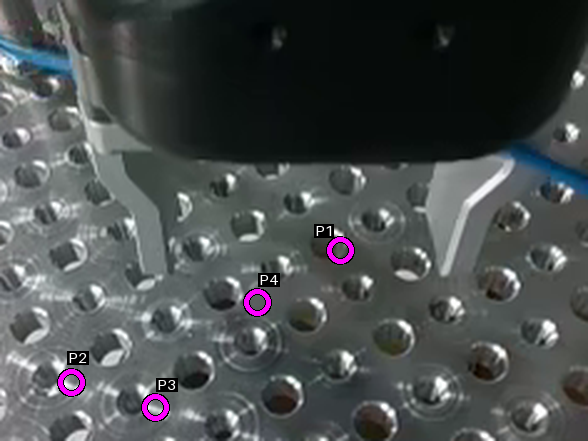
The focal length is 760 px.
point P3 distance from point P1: 5.7 cm
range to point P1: 18.4 cm
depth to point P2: 16.4 cm
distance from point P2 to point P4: 4.5 cm
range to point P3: 16.1 cm
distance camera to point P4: 17.5 cm
